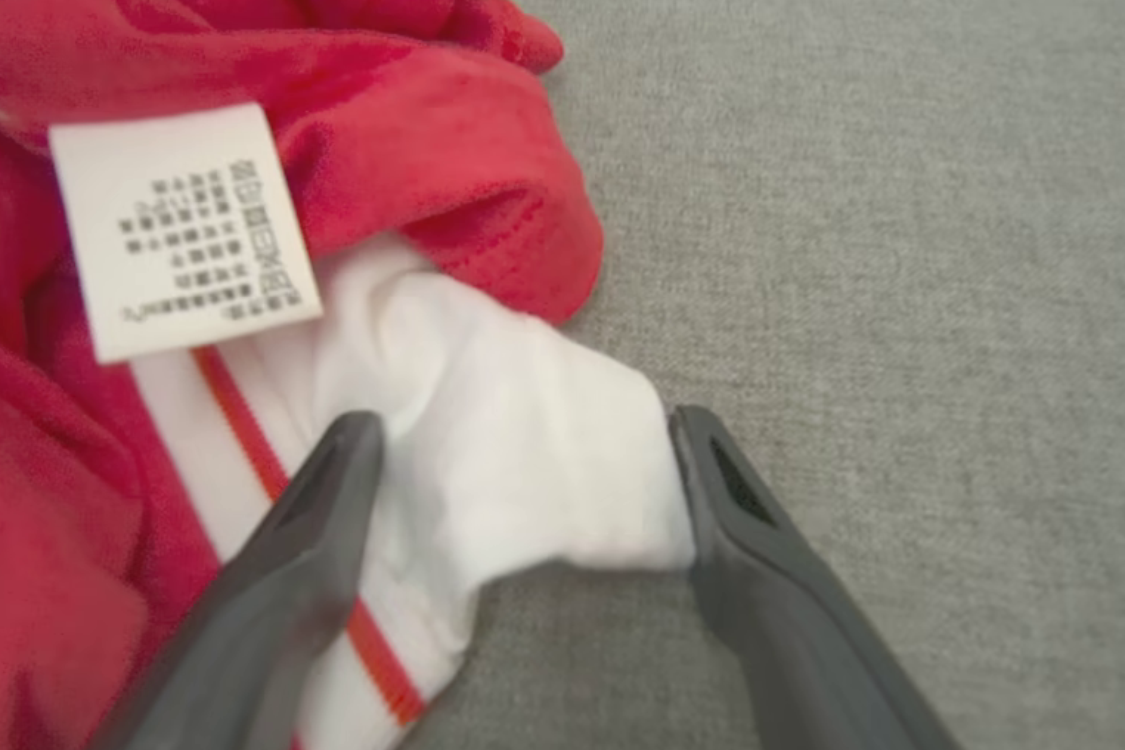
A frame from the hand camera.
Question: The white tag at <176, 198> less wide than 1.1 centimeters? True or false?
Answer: False.

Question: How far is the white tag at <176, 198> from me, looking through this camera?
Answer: Approximately 92 millimeters.

